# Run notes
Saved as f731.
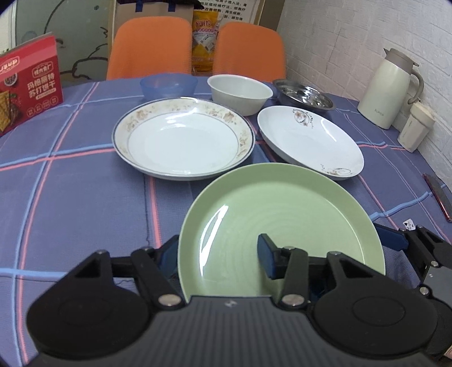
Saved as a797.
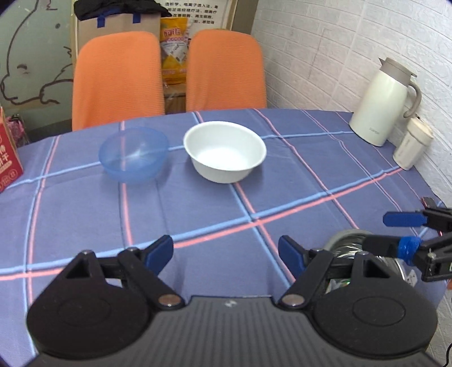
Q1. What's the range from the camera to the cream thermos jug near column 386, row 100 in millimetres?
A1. 412

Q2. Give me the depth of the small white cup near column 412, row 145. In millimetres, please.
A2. 402

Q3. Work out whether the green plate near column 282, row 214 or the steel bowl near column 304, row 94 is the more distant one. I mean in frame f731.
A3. steel bowl

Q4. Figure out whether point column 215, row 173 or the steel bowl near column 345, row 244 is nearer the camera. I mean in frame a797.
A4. steel bowl near column 345, row 244

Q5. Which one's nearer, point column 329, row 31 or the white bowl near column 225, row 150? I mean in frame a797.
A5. white bowl near column 225, row 150

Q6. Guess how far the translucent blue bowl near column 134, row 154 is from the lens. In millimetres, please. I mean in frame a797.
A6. 303

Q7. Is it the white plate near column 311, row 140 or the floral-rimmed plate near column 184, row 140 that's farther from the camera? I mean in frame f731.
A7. white plate

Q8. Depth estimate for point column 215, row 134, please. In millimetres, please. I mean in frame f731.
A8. 280

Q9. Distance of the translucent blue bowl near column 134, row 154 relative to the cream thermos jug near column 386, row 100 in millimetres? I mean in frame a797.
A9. 596

